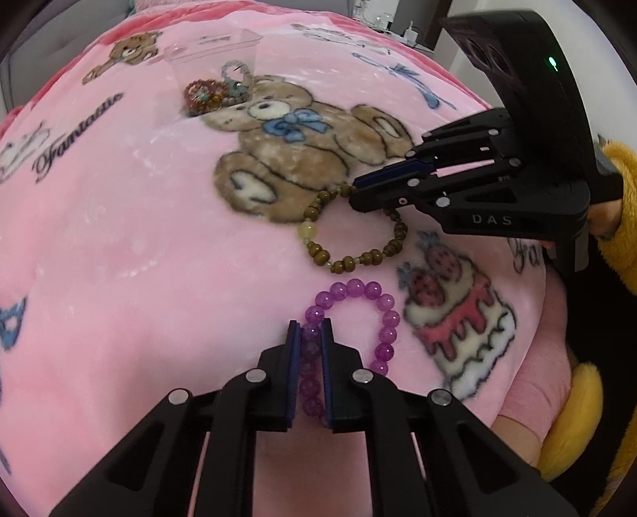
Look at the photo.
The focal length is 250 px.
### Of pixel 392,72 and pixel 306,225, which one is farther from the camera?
pixel 392,72

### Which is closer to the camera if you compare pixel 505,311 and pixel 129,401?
pixel 129,401

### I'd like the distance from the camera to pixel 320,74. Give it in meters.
0.265 meters

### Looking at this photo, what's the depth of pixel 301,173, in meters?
0.170 meters

